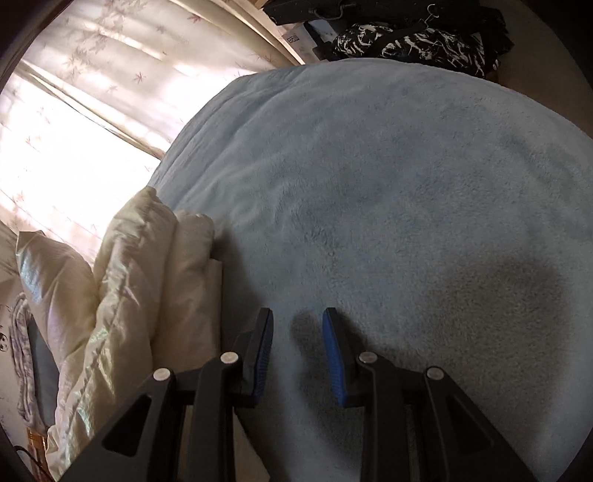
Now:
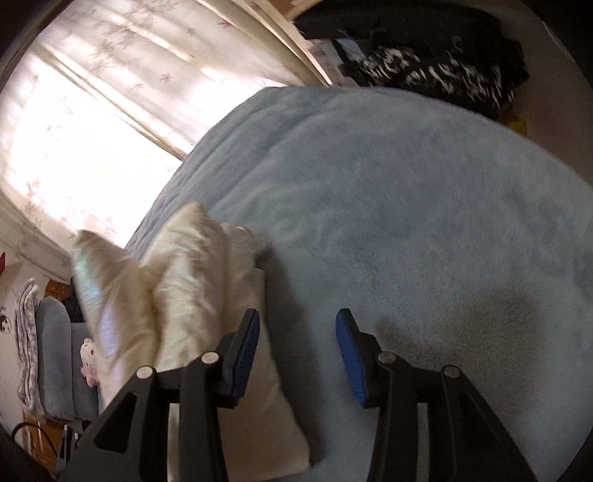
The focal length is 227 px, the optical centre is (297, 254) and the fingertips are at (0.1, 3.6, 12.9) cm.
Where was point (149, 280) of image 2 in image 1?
[99, 275]
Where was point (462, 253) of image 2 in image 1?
[454, 213]
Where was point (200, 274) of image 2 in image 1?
[131, 260]
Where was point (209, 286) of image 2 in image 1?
[139, 273]
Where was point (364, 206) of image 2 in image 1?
[322, 171]
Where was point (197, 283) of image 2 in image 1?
[125, 270]
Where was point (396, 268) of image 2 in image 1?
[363, 242]
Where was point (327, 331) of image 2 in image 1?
[282, 329]
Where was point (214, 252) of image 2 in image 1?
[153, 237]
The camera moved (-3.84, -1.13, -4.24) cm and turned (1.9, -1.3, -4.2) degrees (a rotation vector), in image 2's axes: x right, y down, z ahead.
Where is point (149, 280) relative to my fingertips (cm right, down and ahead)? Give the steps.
Match in image 1: (99, 275)
Lens distortion: too large to triangulate
Estimated depth ≈ 18.3 cm
Right of the camera ≈ -14.2 cm
Down from the camera ≈ 2.5 cm
From the fingertips = (right, down, depth) - fingertips = (-14.2, 2.5, 18.3) - (0.1, 3.6, 12.9) = (-14.3, -1.1, 5.4) cm
Between the fingers? no
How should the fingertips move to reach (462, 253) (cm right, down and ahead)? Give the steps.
Match in image 1: (454, 213)
Lens distortion: too large to triangulate
Estimated depth ≈ 14.3 cm
Right of the camera ≈ 12.8 cm
Down from the camera ≈ -0.1 cm
From the fingertips = (right, down, depth) - fingertips = (12.8, -0.1, 14.3) - (0.1, 3.6, 12.9) = (12.7, -3.7, 1.4) cm
Between the fingers? no
